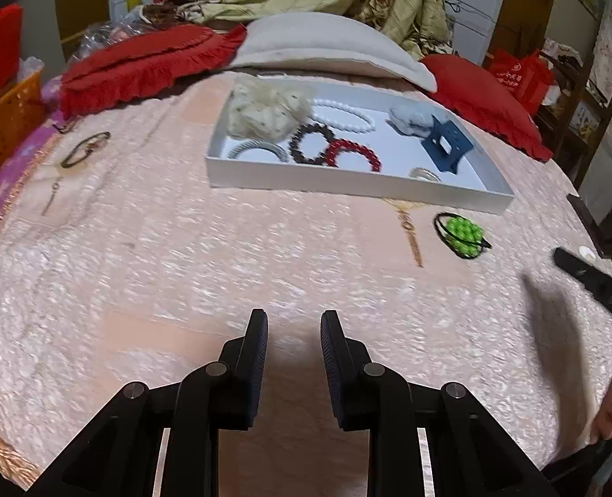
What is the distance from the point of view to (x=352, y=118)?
0.337 metres

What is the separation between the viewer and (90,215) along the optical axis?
0.195 meters

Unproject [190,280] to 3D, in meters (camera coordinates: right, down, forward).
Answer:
(-0.080, 0.022, 0.177)

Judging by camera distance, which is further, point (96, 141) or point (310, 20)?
point (310, 20)

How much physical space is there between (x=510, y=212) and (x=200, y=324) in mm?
365

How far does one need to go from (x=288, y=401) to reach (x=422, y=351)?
3.74 inches

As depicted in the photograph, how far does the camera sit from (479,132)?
0.416 meters

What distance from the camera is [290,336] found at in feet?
0.537

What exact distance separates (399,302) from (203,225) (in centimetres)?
16.1

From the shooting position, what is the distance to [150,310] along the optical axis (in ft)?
0.518

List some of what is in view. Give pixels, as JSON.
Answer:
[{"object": "red bead bracelet", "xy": [356, 154]}]

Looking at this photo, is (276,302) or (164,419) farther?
(276,302)

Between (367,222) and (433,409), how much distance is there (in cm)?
17.8

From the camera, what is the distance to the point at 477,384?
0.153m

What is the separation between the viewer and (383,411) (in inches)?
2.39

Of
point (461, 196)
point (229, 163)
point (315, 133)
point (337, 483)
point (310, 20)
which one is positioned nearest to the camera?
point (337, 483)

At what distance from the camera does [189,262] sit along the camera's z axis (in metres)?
0.184

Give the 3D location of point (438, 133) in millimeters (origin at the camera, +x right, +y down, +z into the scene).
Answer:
(169, -147, 297)
